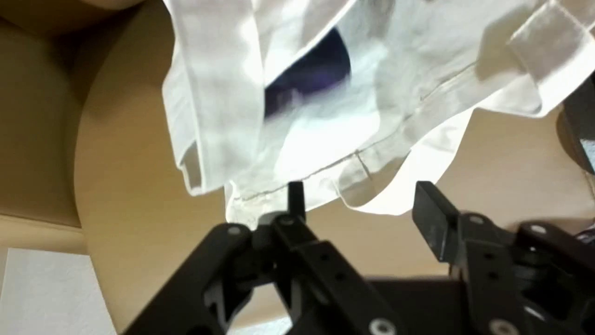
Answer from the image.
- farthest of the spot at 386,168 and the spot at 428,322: The spot at 386,168.
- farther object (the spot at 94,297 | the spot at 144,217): The spot at 94,297.
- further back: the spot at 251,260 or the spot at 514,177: The spot at 514,177.
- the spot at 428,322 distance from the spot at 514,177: 29.3 cm.
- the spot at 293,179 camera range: 32.2 cm.
